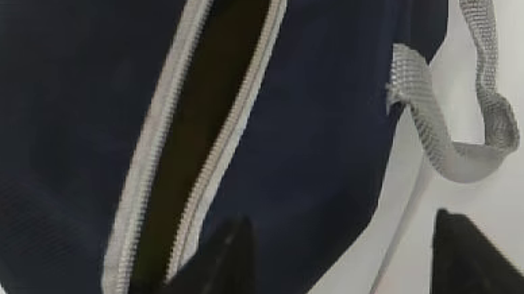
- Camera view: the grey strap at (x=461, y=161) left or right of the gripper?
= right
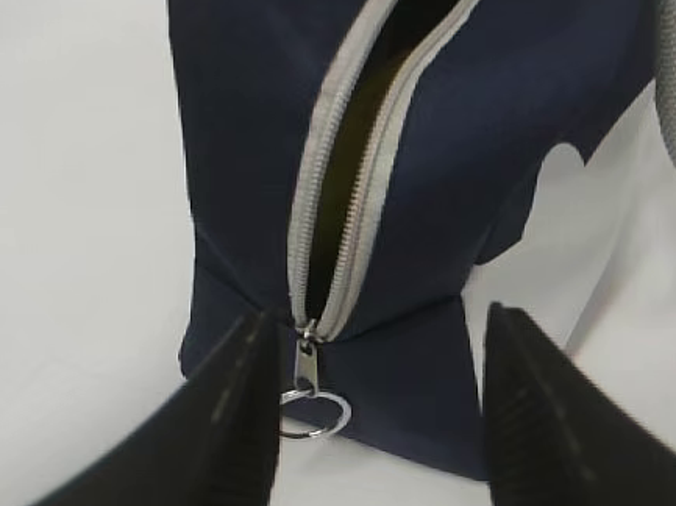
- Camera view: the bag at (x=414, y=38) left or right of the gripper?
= right
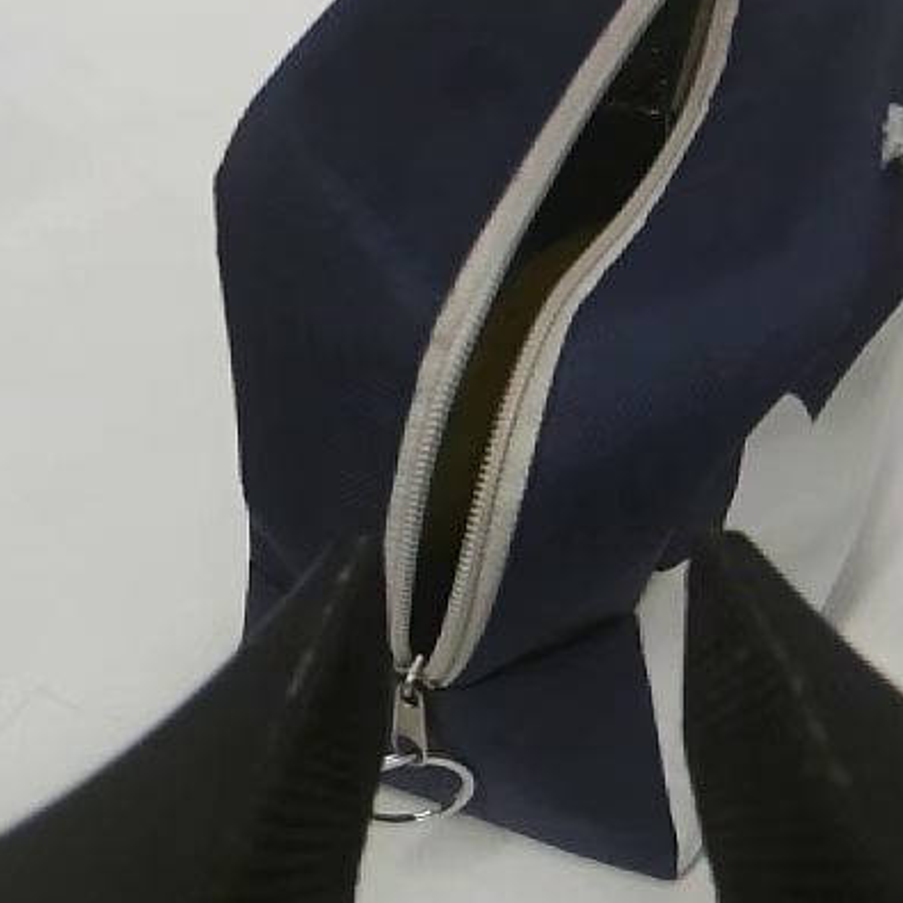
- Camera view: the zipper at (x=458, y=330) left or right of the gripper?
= left
